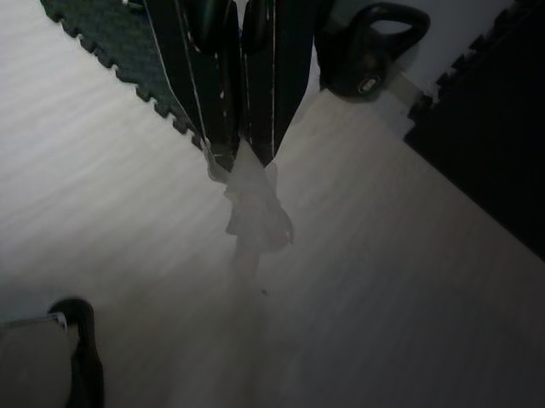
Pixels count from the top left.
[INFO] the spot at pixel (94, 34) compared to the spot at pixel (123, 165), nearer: the spot at pixel (123, 165)
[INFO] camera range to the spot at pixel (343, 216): 729 millimetres
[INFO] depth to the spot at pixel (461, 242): 778 millimetres
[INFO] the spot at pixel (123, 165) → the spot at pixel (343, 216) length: 449 millimetres
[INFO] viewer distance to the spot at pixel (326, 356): 583 millimetres
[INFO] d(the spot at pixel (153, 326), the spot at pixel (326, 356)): 288 millimetres
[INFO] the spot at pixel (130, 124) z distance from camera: 700 millimetres
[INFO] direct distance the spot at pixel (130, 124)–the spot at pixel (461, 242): 758 millimetres
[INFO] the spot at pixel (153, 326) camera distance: 544 millimetres
